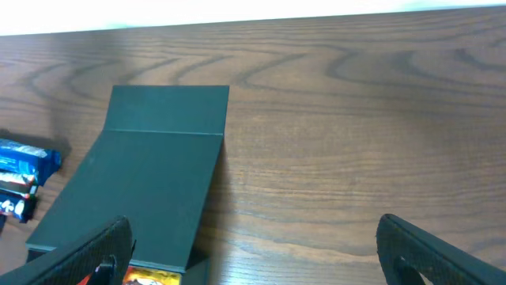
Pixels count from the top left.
[request] How big is the sideways gap from the hand to the shiny blue foil packet at <25, 159>, and which way? Spell it out.
[reply] Thirty-three centimetres to the left.
[request] How far ahead of the fingertips is the shiny blue foil packet at <25, 159>, measured along the gripper's pointing direction? Spell it out.
[reply] Twenty-five centimetres.
